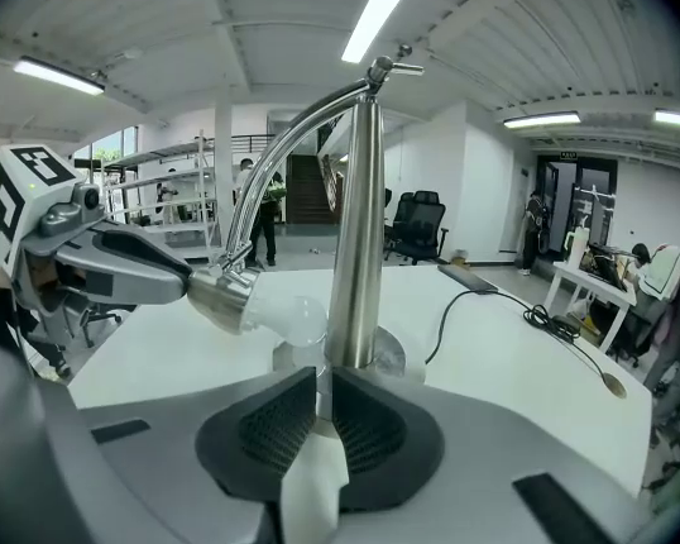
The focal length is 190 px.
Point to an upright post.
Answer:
(354, 232)

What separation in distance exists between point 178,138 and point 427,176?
5.281 metres

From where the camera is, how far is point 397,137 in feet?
12.876

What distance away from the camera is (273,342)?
23.8 centimetres

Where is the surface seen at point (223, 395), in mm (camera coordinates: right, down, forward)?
(-46, 50, 61)

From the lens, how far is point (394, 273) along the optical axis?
477 mm

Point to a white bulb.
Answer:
(285,316)

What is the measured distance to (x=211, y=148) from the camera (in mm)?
2371

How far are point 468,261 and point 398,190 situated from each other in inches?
87.08

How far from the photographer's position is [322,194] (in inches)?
190.97

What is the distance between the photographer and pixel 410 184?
386.1cm

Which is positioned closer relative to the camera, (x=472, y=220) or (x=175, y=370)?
(x=175, y=370)

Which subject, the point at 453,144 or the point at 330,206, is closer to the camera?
the point at 453,144

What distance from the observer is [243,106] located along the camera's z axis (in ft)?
7.536

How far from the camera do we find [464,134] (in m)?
2.446

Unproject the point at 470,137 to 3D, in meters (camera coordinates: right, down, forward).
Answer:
(2.193, -2.197, 2.459)

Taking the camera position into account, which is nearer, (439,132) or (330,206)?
(439,132)

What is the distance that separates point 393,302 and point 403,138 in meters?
4.786

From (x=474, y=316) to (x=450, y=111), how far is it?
4.012 meters
